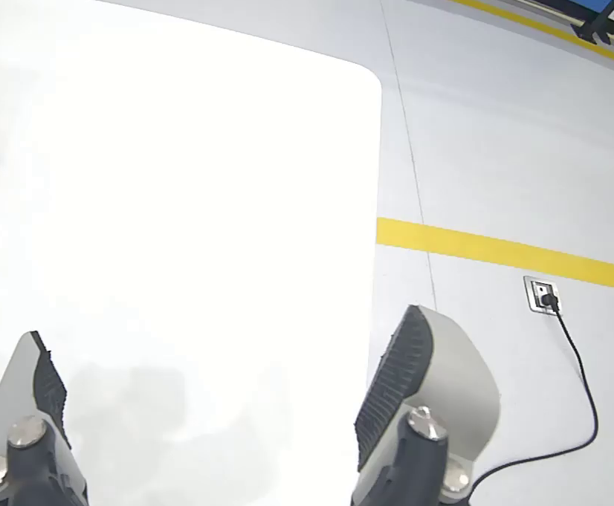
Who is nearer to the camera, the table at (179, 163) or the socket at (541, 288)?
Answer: the table
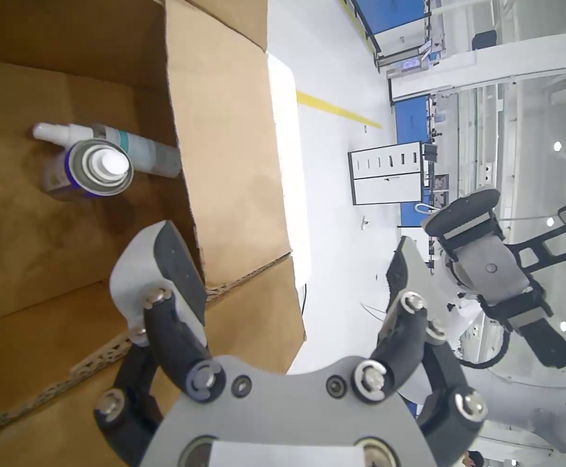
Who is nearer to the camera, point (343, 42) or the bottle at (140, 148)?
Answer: the bottle at (140, 148)
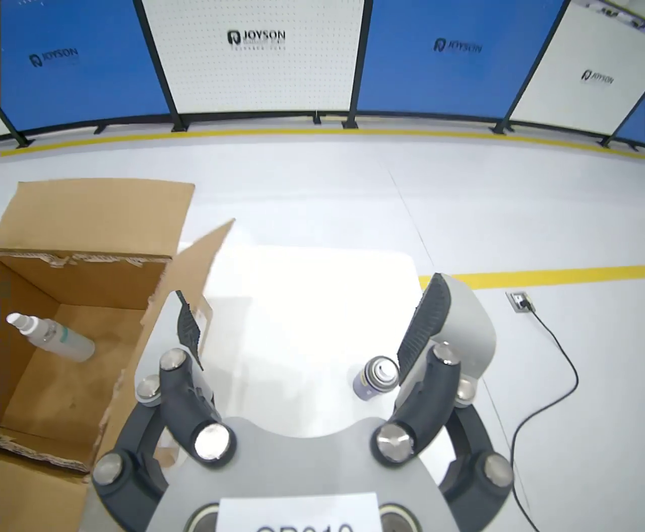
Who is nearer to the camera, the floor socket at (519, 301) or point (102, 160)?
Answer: the floor socket at (519, 301)
